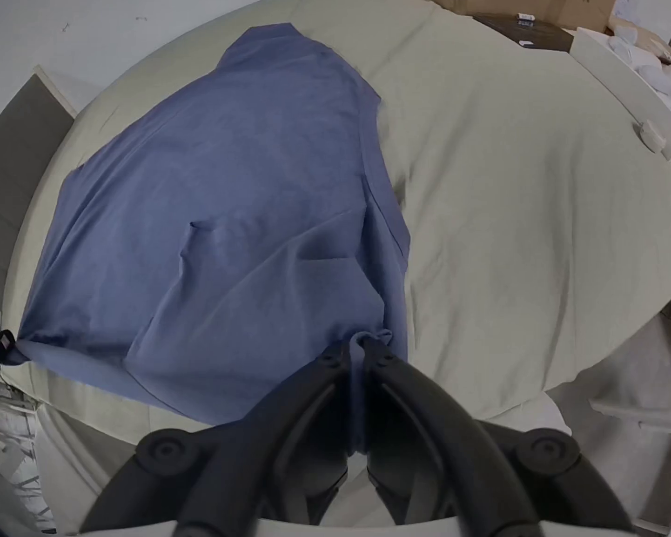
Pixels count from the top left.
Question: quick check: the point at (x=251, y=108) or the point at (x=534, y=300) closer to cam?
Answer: point at (x=534, y=300)

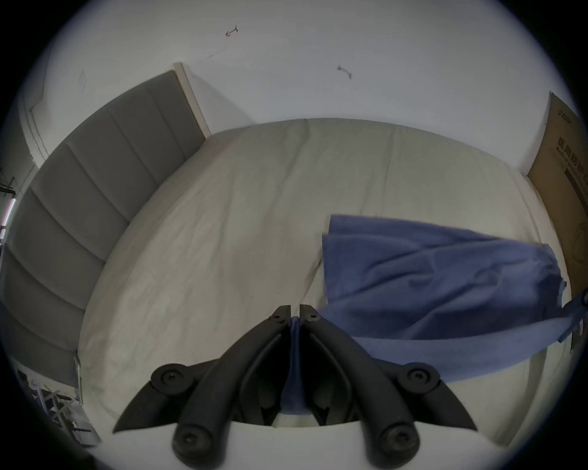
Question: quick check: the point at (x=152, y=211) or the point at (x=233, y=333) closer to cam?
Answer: point at (x=233, y=333)

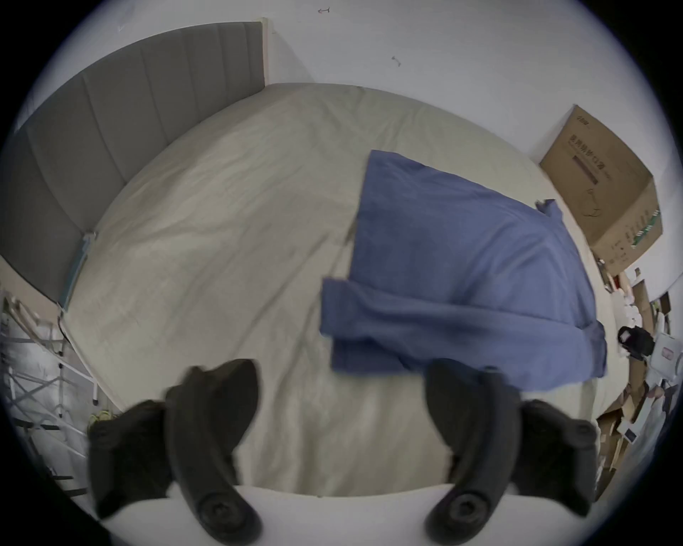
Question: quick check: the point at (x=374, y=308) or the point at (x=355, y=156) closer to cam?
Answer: point at (x=374, y=308)

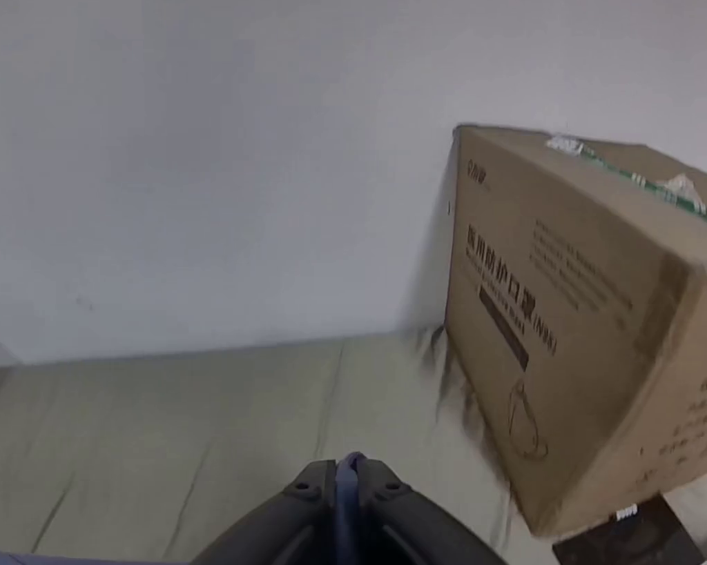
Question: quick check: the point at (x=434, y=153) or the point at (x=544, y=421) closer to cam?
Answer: point at (x=544, y=421)

